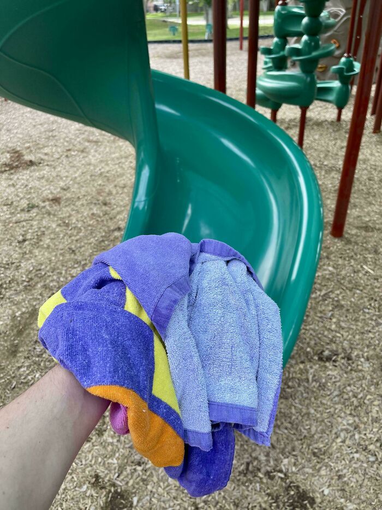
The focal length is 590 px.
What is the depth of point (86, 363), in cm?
66.1
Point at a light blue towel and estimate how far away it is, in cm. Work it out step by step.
Location: (225, 352)
Endpoints: (209, 447), (220, 257)
Apparent span = sqrt((220 - 209)^2 + (447 - 257)^2) = 190 px
Physical span ≈ 25.3 cm
Depth = focal length * physical span / apparent span = 590 * 25.3 / 190 = 78.6 cm
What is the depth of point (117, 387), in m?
0.653
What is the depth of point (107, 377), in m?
0.651
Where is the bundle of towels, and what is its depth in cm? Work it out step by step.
Location: (173, 351)
Endpoints: (101, 255), (267, 445)
Apparent span = sqrt((267 - 101)^2 + (445 - 255)^2) = 252 px
Physical span ≈ 32.6 cm
Depth = focal length * physical span / apparent span = 590 * 32.6 / 252 = 76.3 cm
